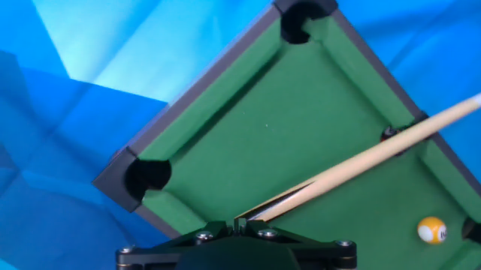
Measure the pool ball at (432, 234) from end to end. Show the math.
Real size ~ 2.5 cm
Edge pixels: (432, 217), (432, 244)
Apparent size = 244 - 217 = 27 px
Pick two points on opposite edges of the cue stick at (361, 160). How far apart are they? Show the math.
Real size ~ 1.5 cm
Edge pixels: (358, 154), (366, 170)
Apparent size = sqrt((366 - 358)**2 + (170 - 154)**2) = 18 px
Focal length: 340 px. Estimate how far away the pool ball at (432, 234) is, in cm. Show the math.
Distance from the camera = focal length * real size / apparent size = 340 * 2.5 / 27 = 31.5 cm
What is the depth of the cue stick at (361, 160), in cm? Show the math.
Distance from the camera = focal length * real size / apparent size = 340 * 1.5 / 18 = 28.3 cm
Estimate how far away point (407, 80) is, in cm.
36.9
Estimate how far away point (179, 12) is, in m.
0.315
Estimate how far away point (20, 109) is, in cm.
30.7
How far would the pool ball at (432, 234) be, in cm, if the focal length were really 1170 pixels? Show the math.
Distance from the camera = focal length * real size / apparent size = 1170 * 2.5 / 27 = 108.3 cm
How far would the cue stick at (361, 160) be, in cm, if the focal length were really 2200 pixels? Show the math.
Distance from the camera = focal length * real size / apparent size = 2200 * 1.5 / 18 = 183.3 cm
